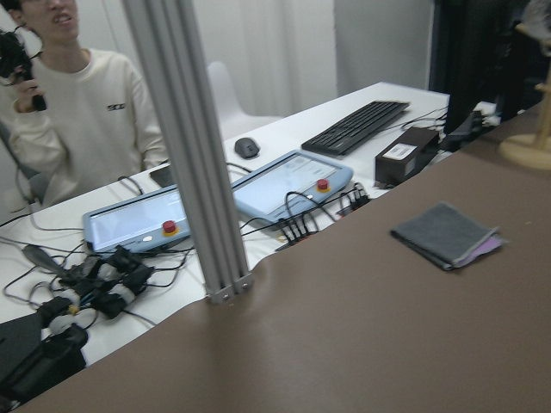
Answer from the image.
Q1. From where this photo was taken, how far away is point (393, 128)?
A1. 49.4 inches

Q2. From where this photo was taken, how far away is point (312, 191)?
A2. 36.6 inches

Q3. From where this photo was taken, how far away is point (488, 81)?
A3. 39.7 inches

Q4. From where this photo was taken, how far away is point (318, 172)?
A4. 39.7 inches

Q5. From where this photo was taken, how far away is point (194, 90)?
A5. 17.0 inches

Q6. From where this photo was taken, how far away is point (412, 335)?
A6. 19.3 inches

